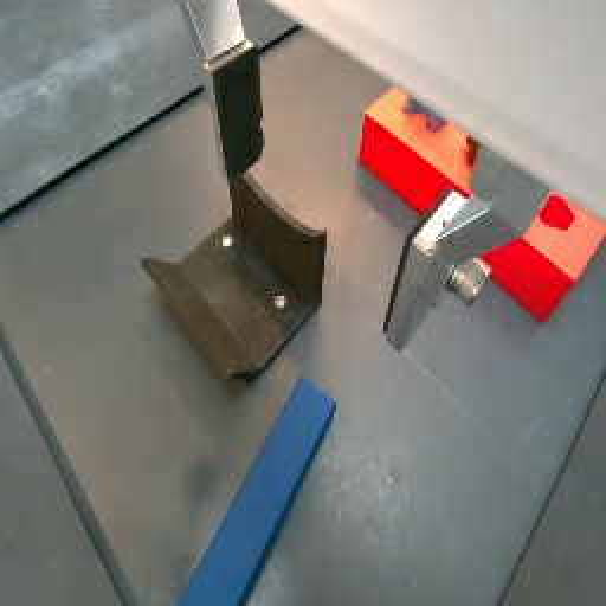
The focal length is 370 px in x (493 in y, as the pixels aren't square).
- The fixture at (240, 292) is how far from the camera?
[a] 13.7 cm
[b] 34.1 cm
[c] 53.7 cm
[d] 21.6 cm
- b
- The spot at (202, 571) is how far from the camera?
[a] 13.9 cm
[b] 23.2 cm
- b
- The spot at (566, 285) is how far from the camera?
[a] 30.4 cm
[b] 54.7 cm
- a
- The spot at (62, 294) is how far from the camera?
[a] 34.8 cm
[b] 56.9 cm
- a
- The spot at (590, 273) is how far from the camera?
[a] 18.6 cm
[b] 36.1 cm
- b
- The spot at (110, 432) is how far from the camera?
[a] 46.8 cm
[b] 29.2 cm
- b
